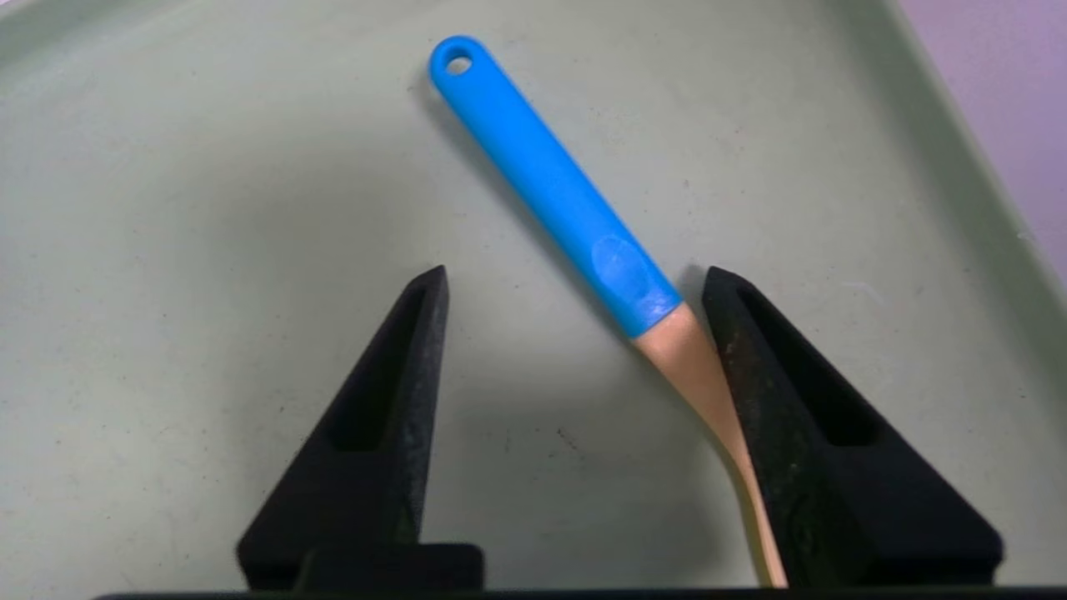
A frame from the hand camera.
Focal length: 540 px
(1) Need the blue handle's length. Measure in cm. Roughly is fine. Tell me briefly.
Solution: About 8 cm.
